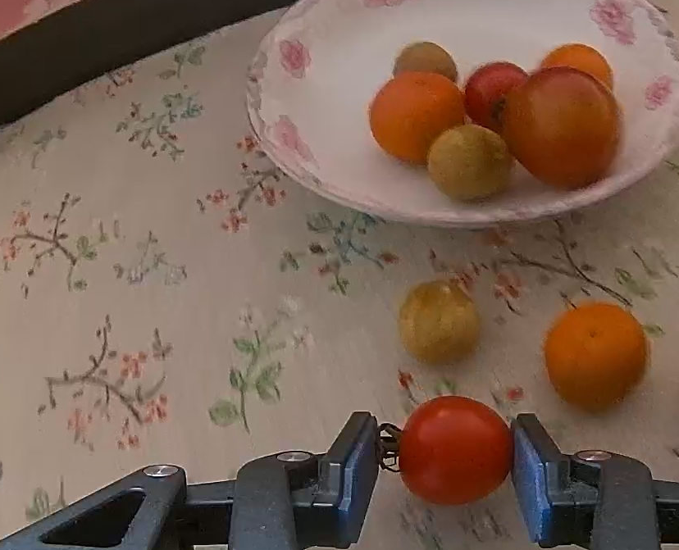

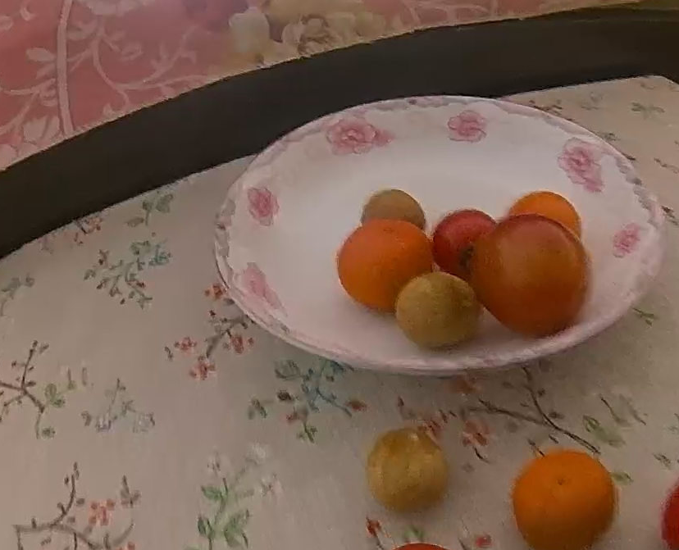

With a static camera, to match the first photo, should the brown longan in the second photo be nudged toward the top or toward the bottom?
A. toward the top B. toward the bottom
A.
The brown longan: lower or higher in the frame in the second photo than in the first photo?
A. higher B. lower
B.
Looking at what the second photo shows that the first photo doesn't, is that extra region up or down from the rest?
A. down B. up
B.
